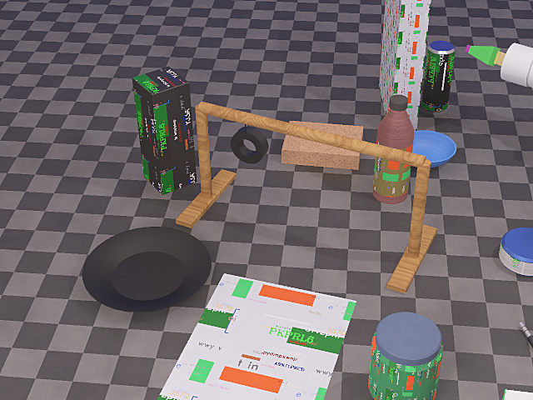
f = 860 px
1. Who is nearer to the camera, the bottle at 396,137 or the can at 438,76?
bottle
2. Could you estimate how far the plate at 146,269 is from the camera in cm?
133
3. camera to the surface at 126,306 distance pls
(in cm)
125
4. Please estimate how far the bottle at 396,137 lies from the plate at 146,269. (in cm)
45
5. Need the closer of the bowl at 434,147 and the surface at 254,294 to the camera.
surface at 254,294
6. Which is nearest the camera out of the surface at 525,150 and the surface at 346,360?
surface at 346,360
